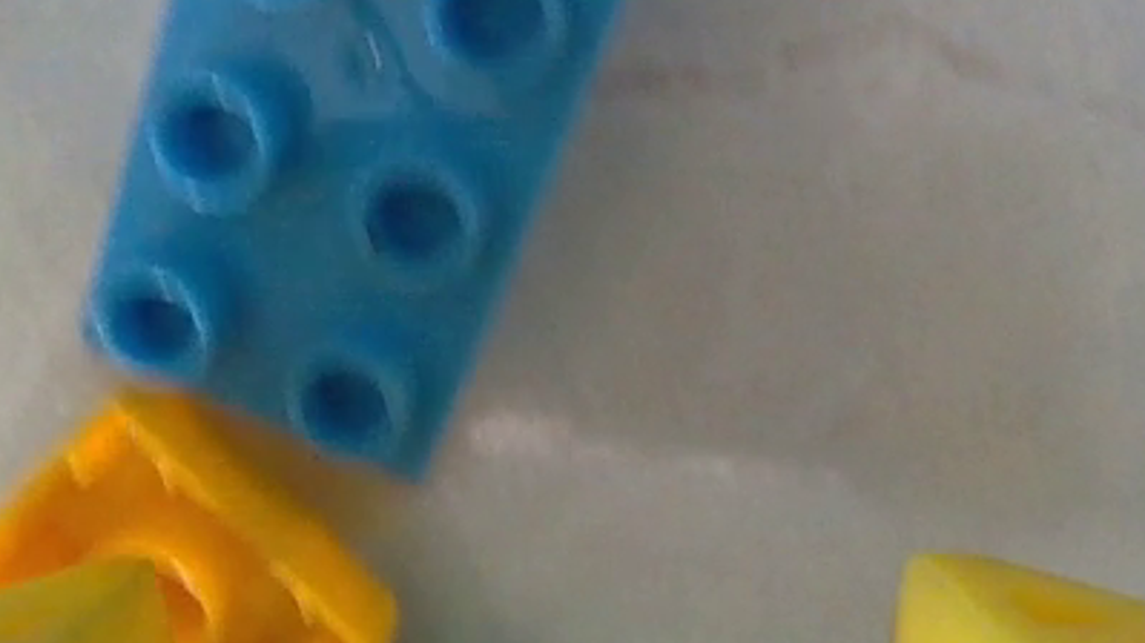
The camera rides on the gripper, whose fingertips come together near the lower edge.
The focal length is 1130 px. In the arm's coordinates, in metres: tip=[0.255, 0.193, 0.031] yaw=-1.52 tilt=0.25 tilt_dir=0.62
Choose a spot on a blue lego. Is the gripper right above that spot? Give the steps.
Blue lego: pixel (394, 1)
Spot straight below the gripper: (553, 493)
Error right in the picture ~ -0.007 m
Error up in the picture ~ 0.050 m
Picture right, in the arm's axes = (cos(yaw), sin(yaw)) = (cos(-1.52), sin(-1.52)) = (0.051, -0.999)
Picture up, in the arm's axes = (-sin(yaw), cos(yaw)) = (0.999, 0.051)
Move = error right * picture right + error up * picture up = -0.007 * (0.051, -0.999) + 0.050 * (0.999, 0.051) = (0.050, 0.010) m
Goal = tip + move = (0.255, 0.193) + (0.050, 0.010) = (0.305, 0.203) m
Distance to move = sqrt(0.050**2 + 0.010**2) = 0.051 m
Lined up (within 0.02 m)? 0.051 >= 0.02, so no
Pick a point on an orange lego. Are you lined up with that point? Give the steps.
Orange lego: pixel (222, 601)
Spot straight below the gripper: (553, 493)
Error right in the picture ~ -0.026 m
Error up in the picture ~ -0.001 m
Picture right, in the arm's axes = (cos(yaw), sin(yaw)) = (cos(-1.52), sin(-1.52)) = (0.051, -0.999)
Picture up, in the arm's axes = (-sin(yaw), cos(yaw)) = (0.999, 0.051)
Move = error right * picture right + error up * picture up = -0.026 * (0.051, -0.999) + (-0.001) * (0.999, 0.051) = (-0.002, 0.026) m
Goal = tip + move = (0.255, 0.193) + (-0.002, 0.026) = (0.253, 0.219) m
Distance to move = sqrt((-0.002)**2 + 0.026**2) = 0.026 m
Lined up (within 0.02 m)? 0.026 >= 0.02, so no
